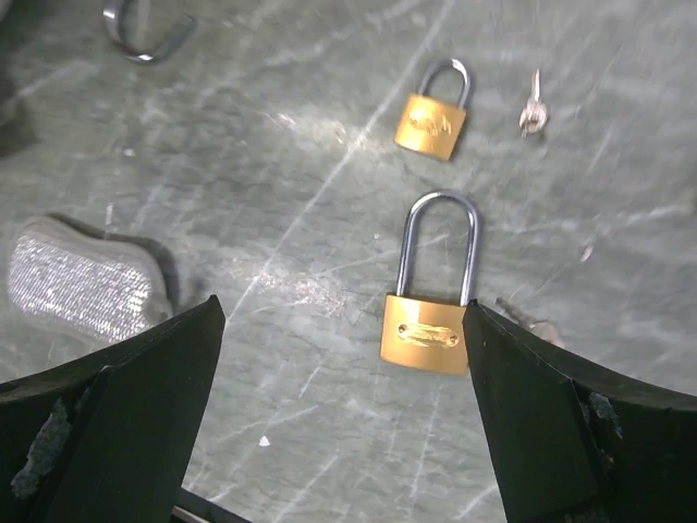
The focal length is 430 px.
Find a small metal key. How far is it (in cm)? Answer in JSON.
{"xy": [546, 329], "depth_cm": 26.6}
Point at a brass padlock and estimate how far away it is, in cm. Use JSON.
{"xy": [422, 331], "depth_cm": 27.0}
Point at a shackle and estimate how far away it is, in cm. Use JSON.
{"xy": [415, 213], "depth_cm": 26.9}
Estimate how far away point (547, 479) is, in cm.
8.4
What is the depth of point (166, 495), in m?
0.107
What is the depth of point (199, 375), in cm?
12.9
